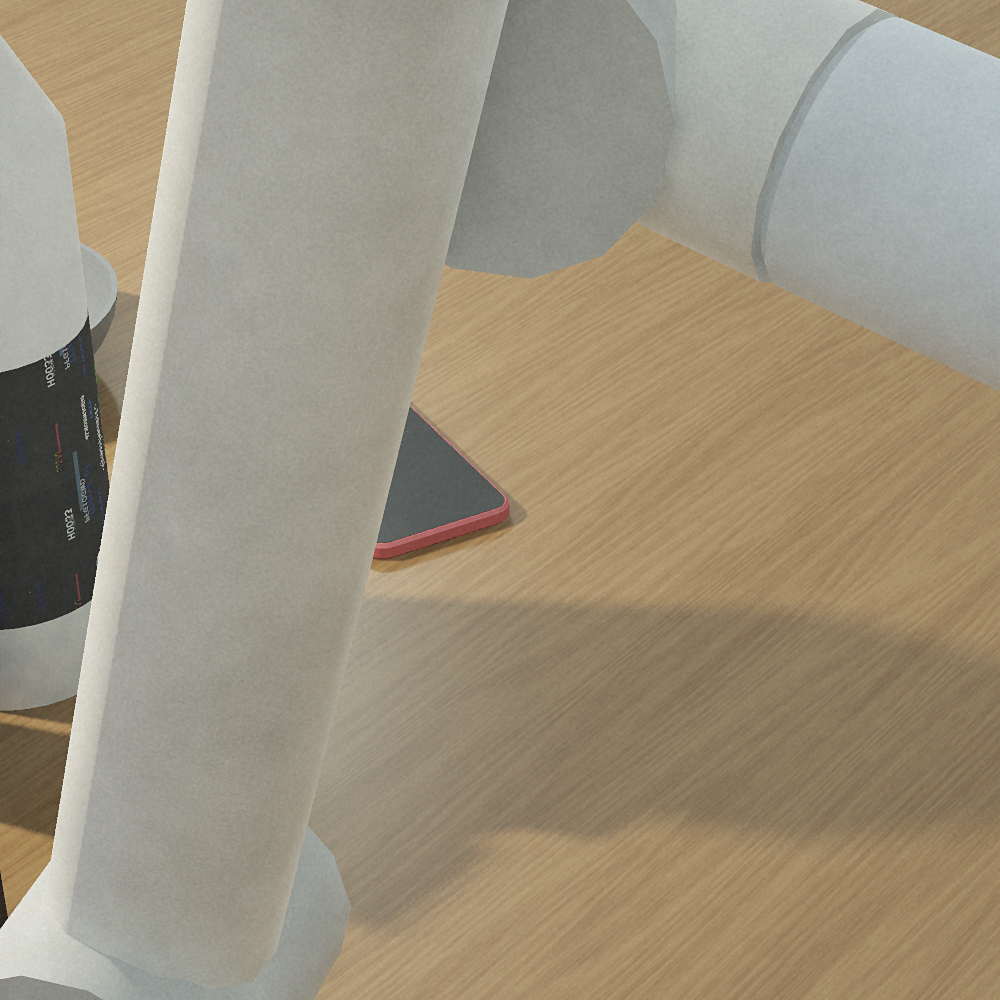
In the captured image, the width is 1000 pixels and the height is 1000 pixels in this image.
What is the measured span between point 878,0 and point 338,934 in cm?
109.3

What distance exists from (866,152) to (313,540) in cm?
14.3

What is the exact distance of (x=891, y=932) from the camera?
890 mm

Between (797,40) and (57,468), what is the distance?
52.5 cm

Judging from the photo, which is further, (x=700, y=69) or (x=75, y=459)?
(x=75, y=459)

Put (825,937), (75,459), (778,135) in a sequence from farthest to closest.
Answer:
(75,459) > (825,937) > (778,135)

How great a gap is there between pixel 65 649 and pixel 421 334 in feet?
1.69

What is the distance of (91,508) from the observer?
3.236 feet

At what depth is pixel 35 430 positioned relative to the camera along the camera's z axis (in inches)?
37.26

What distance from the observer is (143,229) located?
4.495ft

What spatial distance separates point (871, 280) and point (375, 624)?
584 mm

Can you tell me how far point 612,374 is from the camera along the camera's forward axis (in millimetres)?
1227

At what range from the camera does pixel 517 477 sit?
1149 millimetres

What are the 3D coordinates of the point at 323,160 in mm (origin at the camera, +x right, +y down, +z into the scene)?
(-33, -64, 472)

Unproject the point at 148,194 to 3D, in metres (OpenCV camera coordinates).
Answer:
(-0.198, -0.172, 1.407)

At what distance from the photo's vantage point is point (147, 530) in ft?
1.76

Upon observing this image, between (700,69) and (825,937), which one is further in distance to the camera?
(825,937)

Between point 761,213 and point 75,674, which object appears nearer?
point 761,213

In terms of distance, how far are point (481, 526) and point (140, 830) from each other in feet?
1.76

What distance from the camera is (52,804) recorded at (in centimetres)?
95.8

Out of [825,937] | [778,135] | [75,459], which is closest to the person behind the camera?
[778,135]

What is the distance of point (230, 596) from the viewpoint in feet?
1.76

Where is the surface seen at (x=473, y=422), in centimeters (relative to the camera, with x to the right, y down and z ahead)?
(-1.3, -3.7, 119.1)
